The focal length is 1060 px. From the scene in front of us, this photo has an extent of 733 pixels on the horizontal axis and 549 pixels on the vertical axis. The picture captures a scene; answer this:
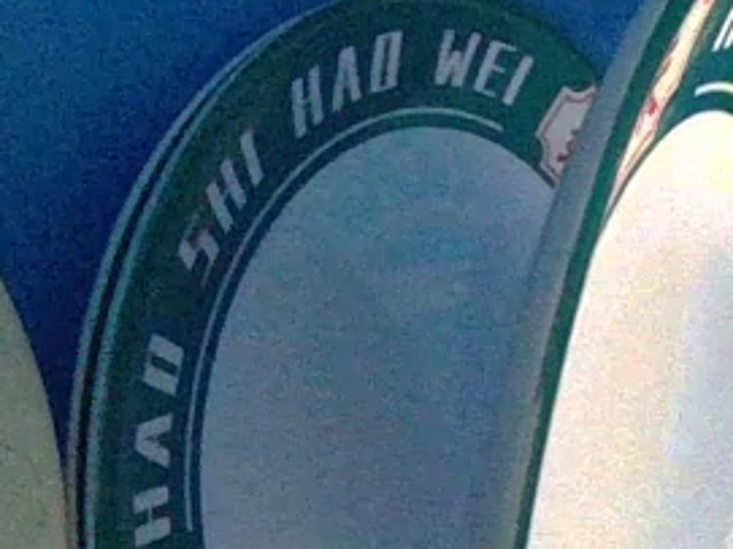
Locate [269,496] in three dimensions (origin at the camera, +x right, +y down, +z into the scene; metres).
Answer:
(-0.016, 0.037, 0.175)

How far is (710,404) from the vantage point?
172 millimetres

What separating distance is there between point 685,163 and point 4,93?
9.9 centimetres

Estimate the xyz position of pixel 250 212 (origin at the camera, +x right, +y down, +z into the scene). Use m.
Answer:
(-0.018, -0.010, 0.170)

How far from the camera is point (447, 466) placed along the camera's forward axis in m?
0.209

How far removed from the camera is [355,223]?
194 millimetres

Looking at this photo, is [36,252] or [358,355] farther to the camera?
[358,355]

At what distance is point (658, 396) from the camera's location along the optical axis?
0.516 ft

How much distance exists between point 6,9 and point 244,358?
63 mm

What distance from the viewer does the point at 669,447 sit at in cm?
16.4

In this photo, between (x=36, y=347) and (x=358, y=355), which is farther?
(x=358, y=355)

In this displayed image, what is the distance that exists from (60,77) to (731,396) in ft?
0.399

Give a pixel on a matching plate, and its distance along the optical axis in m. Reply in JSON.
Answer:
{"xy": [296, 439], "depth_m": 0.181}

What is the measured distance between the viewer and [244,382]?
0.565ft

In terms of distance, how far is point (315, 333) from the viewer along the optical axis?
18.7 cm

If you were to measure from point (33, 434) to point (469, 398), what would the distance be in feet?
0.337

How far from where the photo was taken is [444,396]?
210 mm

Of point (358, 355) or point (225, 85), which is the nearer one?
point (225, 85)
